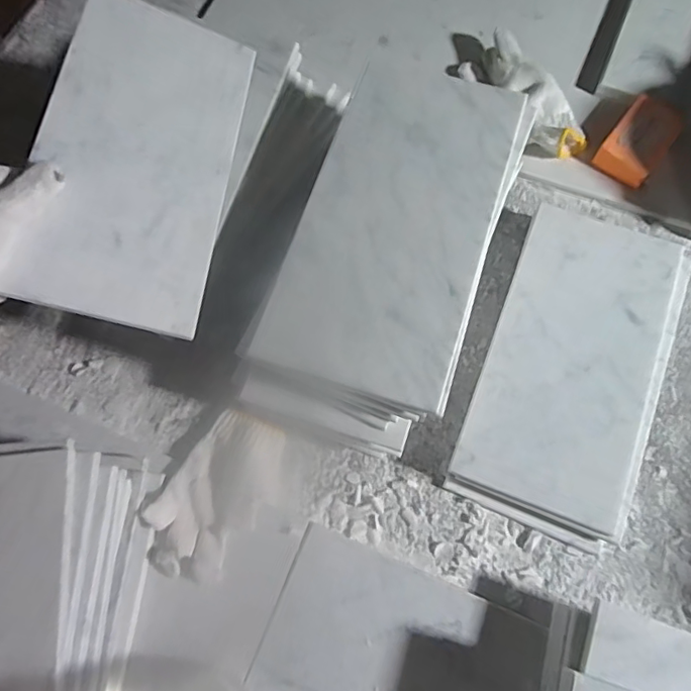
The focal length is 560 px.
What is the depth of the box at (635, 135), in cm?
63.2
